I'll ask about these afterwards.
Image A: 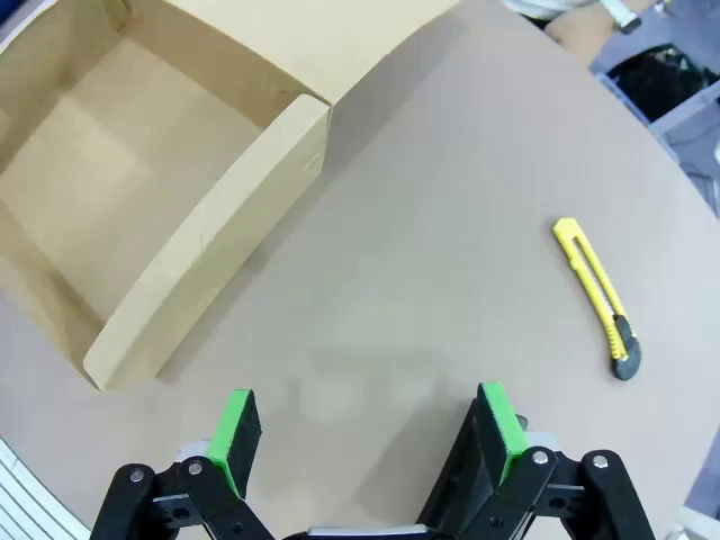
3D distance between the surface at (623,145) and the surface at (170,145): 0.409 meters
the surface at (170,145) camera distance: 0.265 meters
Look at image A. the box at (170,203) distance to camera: 0.258 meters
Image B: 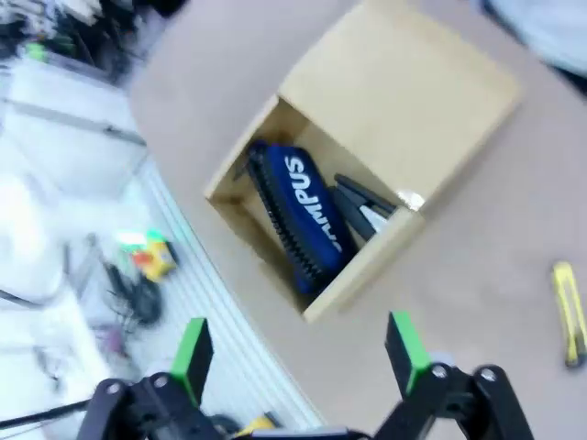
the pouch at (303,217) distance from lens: 0.385 meters
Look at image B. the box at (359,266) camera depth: 0.357 meters
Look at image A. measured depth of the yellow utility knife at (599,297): 0.289 meters
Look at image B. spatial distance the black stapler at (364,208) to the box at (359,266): 0.101 meters
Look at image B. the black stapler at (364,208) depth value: 0.429 meters
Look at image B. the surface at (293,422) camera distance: 0.634 meters
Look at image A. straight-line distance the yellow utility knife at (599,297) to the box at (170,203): 0.332 meters
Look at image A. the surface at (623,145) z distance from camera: 0.333 meters
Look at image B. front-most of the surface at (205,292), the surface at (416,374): the surface at (416,374)
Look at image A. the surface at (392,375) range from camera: 0.265 meters
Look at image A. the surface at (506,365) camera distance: 0.278 meters
